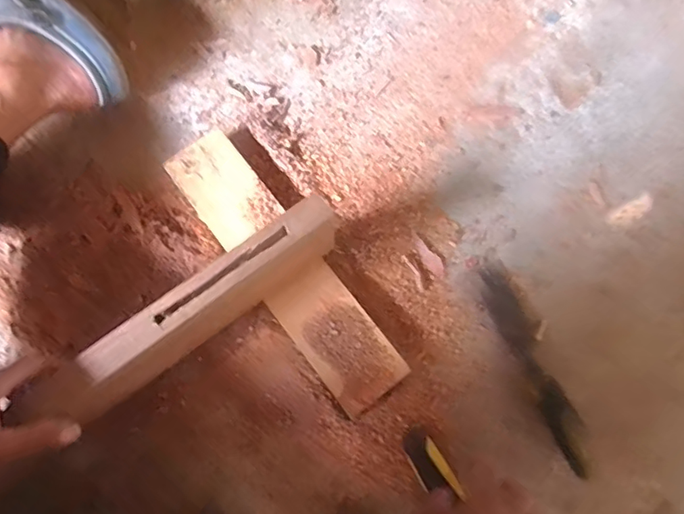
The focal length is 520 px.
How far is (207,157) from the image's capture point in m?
0.631

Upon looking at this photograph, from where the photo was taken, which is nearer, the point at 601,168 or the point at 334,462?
the point at 334,462

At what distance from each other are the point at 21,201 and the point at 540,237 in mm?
637

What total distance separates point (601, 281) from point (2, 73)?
2.346 feet

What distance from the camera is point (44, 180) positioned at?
65.2cm

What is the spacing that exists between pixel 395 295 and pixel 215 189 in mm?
244

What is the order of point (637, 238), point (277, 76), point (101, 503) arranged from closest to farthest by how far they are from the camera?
point (101, 503)
point (637, 238)
point (277, 76)

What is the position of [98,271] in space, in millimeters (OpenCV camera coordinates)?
(-280, 17, 601)

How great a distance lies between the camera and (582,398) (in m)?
0.580

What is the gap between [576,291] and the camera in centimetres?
61.0

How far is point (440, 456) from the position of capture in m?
0.527

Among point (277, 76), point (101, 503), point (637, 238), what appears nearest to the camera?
point (101, 503)

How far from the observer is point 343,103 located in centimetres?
67.8

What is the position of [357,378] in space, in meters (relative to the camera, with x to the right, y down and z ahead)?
(0.016, 0.128, 0.551)

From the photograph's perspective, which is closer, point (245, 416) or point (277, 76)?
point (245, 416)

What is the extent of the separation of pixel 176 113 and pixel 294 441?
0.432m

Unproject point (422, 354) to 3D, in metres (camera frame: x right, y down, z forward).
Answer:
(0.090, 0.109, 0.587)

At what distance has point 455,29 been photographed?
0.706 m

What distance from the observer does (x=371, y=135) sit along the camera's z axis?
2.182 feet

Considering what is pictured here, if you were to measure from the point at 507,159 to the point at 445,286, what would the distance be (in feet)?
0.599

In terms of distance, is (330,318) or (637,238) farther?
(637,238)

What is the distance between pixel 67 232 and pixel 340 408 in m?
0.380

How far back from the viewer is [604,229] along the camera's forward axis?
0.630 m
